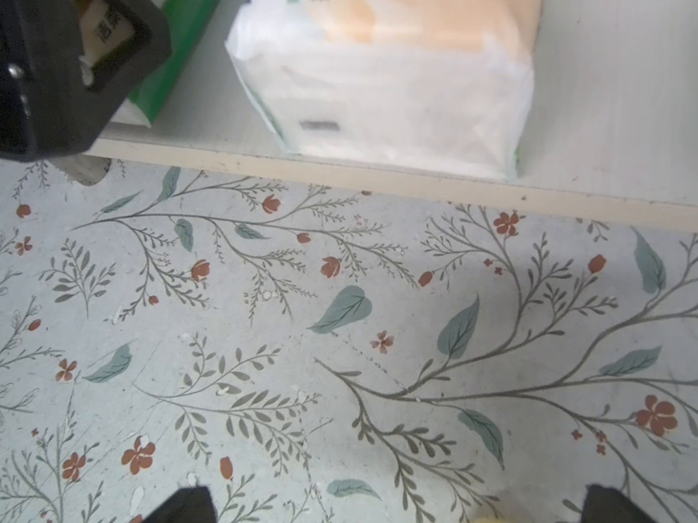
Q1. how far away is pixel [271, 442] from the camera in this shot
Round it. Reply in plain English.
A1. Its depth is about 20 centimetres.

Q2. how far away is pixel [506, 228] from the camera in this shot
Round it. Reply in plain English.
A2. Its depth is about 21 centimetres.

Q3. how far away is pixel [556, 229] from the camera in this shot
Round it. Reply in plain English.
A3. Its depth is about 20 centimetres.

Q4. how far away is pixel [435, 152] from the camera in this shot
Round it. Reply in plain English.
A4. Its depth is about 14 centimetres.

